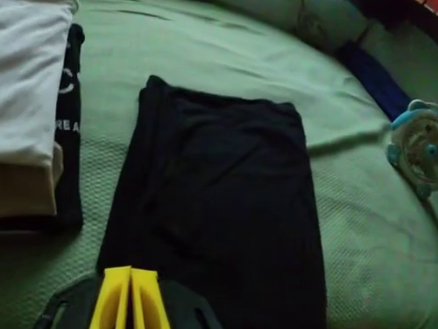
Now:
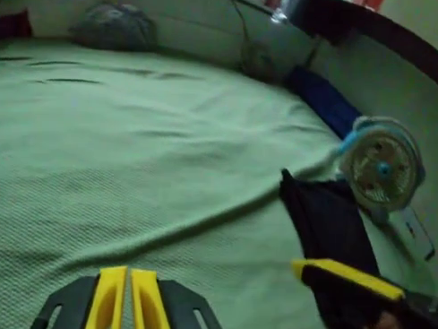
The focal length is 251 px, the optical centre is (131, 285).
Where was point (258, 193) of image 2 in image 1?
[329, 140]
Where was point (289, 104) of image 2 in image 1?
[343, 74]
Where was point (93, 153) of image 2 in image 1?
[183, 74]
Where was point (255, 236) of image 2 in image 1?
[333, 177]
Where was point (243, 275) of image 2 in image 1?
[327, 208]
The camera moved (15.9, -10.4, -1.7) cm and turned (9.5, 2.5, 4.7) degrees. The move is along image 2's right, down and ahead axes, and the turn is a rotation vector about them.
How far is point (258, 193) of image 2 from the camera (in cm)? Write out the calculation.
Same point in image 1: (329, 140)
Lens distortion: too large to triangulate
Estimated depth ≈ 58.4 cm
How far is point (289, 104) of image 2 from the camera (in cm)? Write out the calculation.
Same point in image 1: (343, 74)
Lens distortion: too large to triangulate
Estimated depth ≈ 114.0 cm
